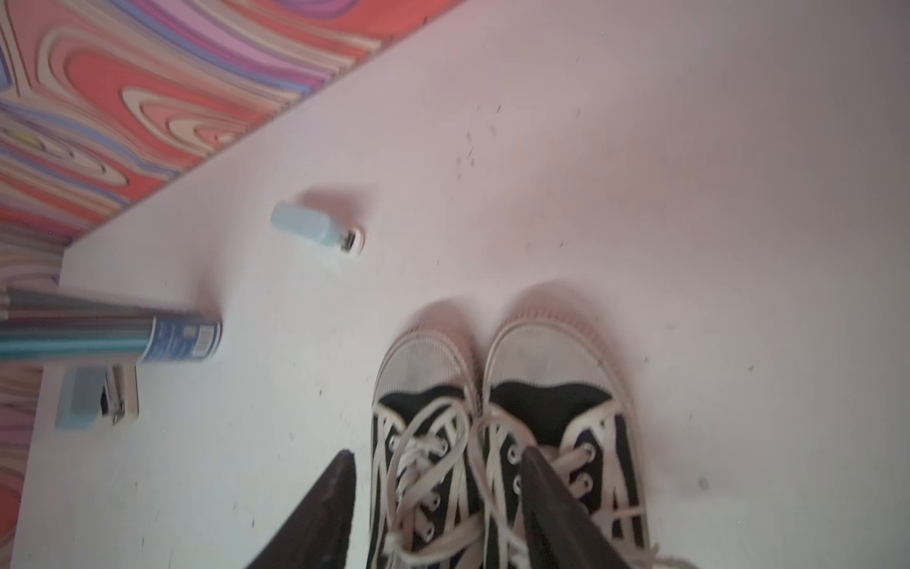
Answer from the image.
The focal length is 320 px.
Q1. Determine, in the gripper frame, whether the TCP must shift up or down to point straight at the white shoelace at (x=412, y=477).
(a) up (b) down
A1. b

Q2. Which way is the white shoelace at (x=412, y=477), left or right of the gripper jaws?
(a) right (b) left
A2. b

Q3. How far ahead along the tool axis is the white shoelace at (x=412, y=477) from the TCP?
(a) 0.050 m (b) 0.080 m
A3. b

